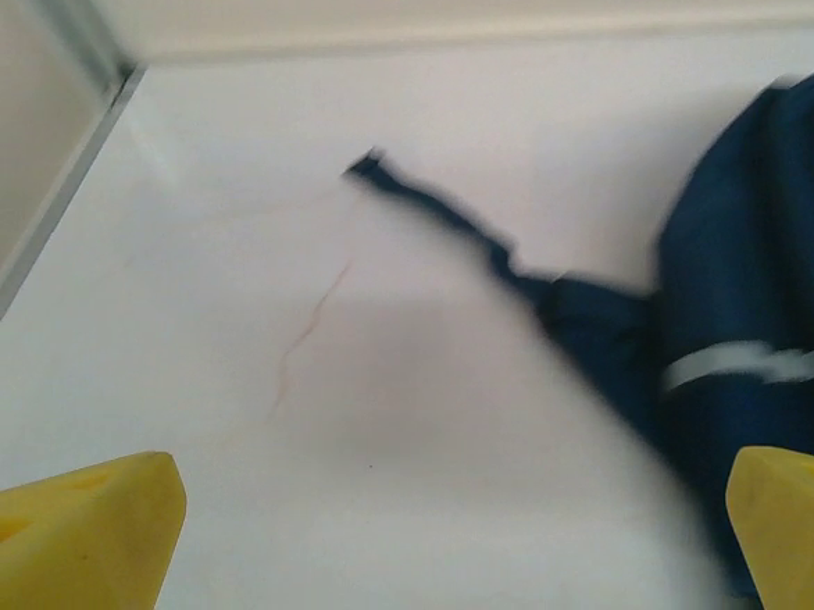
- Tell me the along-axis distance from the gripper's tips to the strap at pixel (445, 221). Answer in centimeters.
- That'd be 23.9 cm.
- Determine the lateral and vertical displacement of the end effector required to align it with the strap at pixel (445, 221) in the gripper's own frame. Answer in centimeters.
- Move the gripper 0.3 cm to the left and 4.0 cm down.
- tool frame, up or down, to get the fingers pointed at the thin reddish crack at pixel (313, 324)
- Shift down.
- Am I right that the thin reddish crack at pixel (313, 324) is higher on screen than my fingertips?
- Yes.
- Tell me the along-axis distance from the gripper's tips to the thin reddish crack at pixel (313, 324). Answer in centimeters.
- That'd be 18.3 cm.
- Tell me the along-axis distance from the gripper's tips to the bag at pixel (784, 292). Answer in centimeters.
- That'd be 11.6 cm.
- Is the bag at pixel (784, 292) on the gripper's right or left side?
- right
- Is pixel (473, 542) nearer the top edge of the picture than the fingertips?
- No.
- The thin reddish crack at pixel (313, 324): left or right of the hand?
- Easy: left.
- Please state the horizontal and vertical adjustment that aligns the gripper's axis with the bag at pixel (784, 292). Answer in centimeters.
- In the end effector's frame, pointing the fingers straight at the bag at pixel (784, 292) calls for a shift of 12.8 cm to the right and 2.4 cm down.
